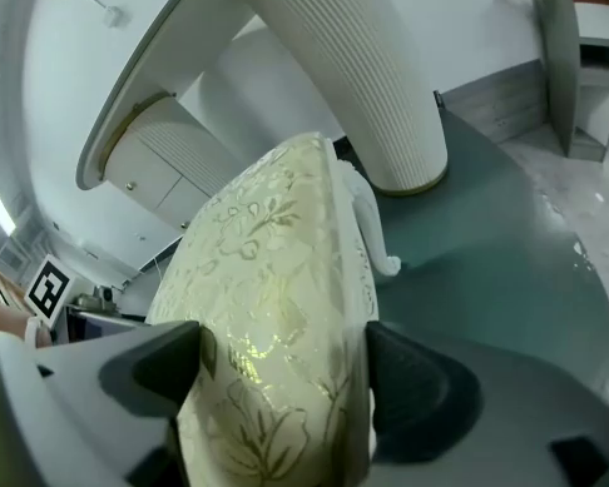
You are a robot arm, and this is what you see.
1. Camera distance of the spot at pixel <379, 95>? A rough figure will do.
0.34 m.
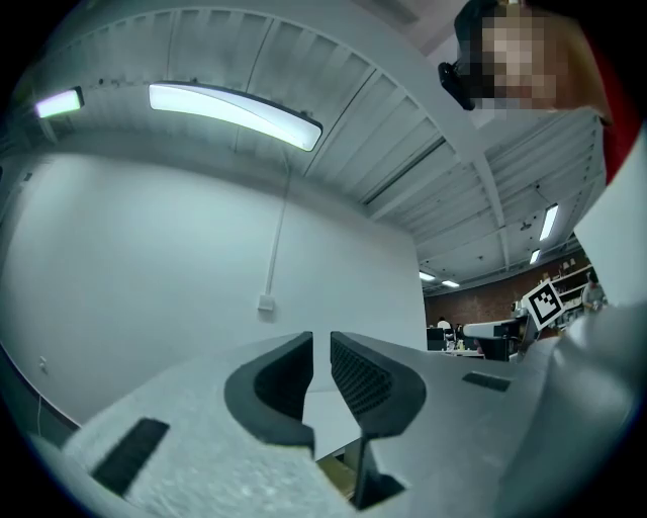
2. Camera distance of the spot at pixel <408, 306>? A rough figure will do.
1.63 m.
